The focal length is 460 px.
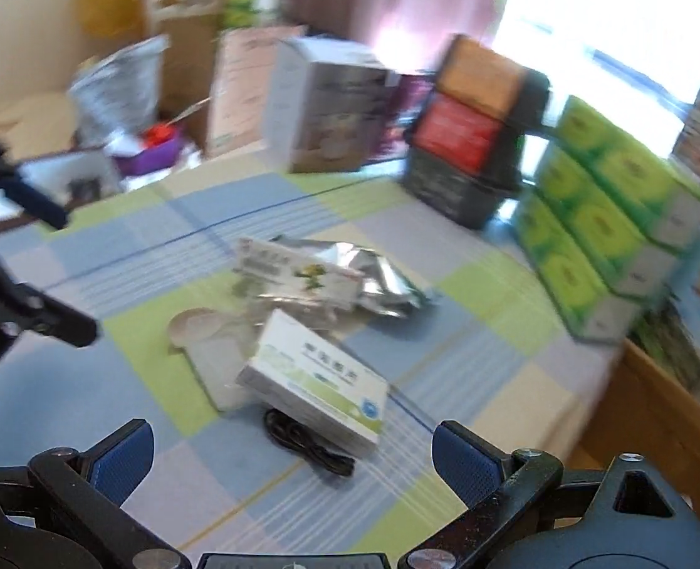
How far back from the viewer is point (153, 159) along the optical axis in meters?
1.086

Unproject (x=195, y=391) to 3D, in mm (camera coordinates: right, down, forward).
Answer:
(-125, 87, 361)

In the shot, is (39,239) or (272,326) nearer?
(272,326)

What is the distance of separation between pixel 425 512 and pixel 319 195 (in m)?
0.450

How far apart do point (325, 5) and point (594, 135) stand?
153.0cm

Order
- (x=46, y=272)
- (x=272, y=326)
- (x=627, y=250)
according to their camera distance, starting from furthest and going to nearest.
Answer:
(x=627, y=250), (x=46, y=272), (x=272, y=326)

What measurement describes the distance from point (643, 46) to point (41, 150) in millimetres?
1949

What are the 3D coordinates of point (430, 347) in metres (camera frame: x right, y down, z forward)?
(0.084, 0.064, 0.477)

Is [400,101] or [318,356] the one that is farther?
[400,101]

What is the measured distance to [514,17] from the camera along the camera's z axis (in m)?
1.275

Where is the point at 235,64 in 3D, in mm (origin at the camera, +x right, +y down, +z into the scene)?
(-302, -623, 1189)

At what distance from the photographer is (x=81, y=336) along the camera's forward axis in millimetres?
198

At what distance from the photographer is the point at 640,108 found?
1345 millimetres

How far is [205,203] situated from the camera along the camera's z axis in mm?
567

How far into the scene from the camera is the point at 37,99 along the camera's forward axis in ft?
4.401

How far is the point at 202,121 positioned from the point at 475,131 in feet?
2.904

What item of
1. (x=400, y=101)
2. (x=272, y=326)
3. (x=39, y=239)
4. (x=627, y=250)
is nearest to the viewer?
(x=272, y=326)

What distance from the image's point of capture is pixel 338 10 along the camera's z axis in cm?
164.7

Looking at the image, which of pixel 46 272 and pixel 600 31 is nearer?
pixel 46 272

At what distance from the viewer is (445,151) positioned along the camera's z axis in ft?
2.109

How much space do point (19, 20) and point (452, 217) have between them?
1.575 metres

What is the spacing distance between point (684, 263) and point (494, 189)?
0.944ft

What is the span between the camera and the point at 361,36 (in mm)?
1559
